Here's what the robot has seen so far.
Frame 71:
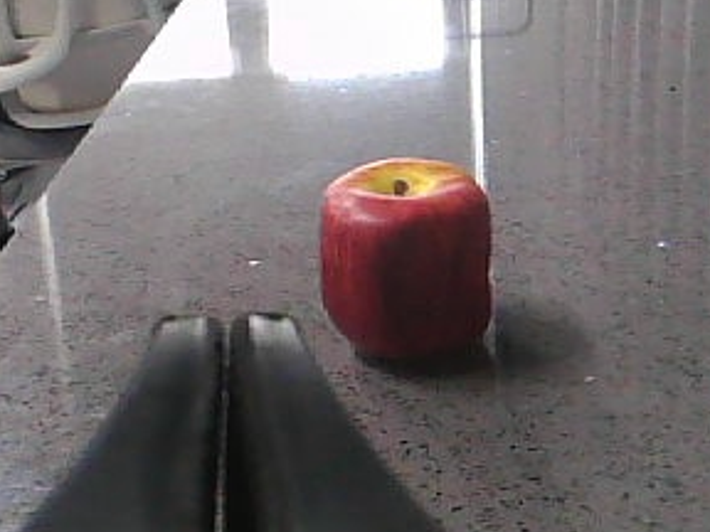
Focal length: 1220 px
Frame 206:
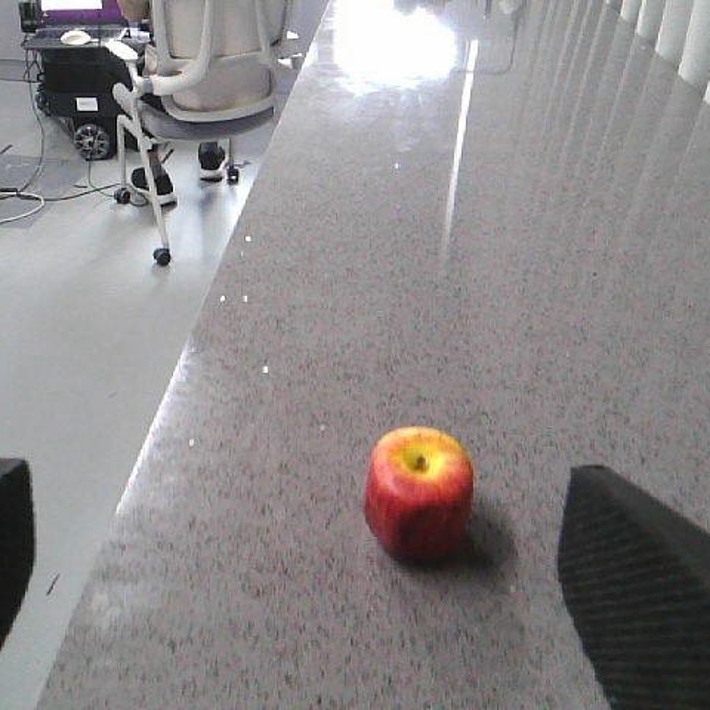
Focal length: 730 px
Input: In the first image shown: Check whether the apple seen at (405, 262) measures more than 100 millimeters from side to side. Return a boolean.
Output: False
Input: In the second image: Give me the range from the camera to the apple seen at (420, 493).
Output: 415 millimeters.
